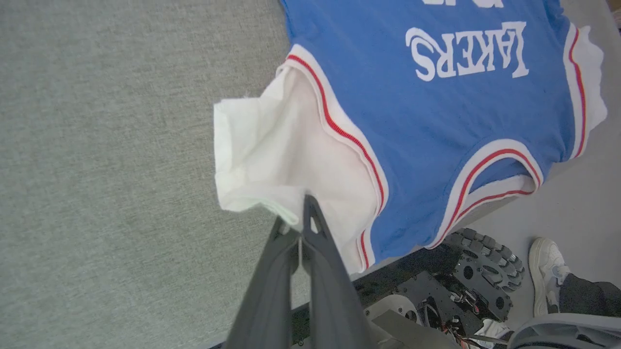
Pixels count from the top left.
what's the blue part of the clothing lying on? It's lying on a grey surface.
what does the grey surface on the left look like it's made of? woven fabric
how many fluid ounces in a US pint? 16 fluid ounces
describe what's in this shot A gripper is at the white sleeve of a blue Lakers jersey laid on a grey surface, with some machinery and a person's shoe visible at the lower right.
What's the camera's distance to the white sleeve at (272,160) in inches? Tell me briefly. About 5.4 in from the camera.
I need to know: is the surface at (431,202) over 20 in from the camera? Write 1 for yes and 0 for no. 0
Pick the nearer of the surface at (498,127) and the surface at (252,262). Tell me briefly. The nearer one is the surface at (252,262).
